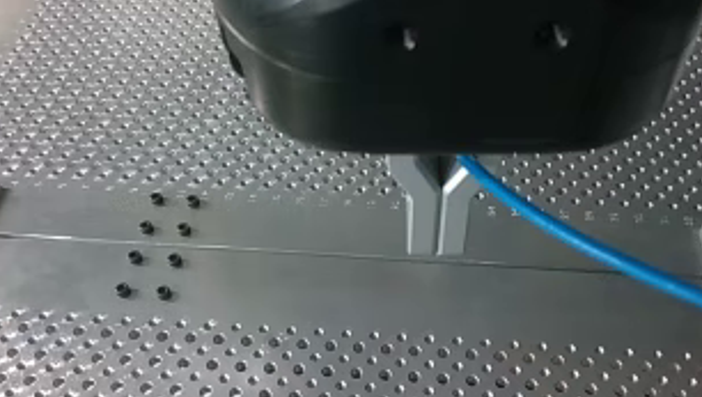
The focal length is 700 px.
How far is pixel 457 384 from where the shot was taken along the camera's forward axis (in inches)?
18.51

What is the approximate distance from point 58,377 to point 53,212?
153 millimetres

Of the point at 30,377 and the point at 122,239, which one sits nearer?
the point at 30,377

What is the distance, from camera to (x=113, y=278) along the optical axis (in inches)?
21.04

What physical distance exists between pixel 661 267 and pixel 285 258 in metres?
0.29

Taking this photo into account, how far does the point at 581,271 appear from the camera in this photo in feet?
1.74

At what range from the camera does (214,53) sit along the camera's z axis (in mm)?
713

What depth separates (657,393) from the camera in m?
0.46

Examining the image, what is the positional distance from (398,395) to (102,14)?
1.737 ft

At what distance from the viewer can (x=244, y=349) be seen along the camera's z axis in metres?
0.49

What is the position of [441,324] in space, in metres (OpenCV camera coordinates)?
(0.066, 0.092, 0.501)

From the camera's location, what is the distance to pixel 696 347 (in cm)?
48.4

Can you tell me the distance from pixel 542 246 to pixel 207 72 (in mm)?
365

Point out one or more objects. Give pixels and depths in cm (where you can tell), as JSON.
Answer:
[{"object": "counter", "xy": [118, 90], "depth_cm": 67.8}, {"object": "glossy black housing", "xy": [462, 21]}, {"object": "plain silver band", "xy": [267, 262]}]

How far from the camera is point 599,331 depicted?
1.622 ft

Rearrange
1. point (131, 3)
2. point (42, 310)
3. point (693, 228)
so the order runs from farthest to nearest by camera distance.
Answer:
point (131, 3), point (693, 228), point (42, 310)

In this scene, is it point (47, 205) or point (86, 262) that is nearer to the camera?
point (86, 262)

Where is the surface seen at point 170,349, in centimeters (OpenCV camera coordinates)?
(-12.6, 10.6, 49.4)
